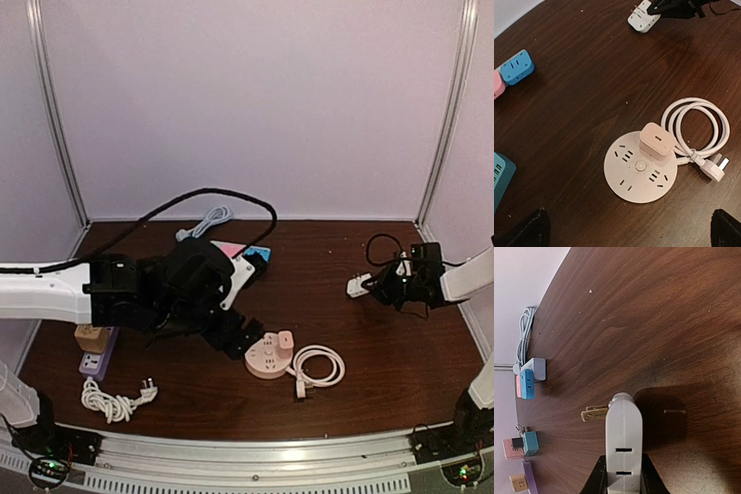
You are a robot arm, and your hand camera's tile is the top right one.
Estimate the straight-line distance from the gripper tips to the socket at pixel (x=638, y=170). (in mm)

163 mm.

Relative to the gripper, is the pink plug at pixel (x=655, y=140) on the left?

No.

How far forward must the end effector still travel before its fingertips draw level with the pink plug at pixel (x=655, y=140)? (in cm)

13.5 cm.

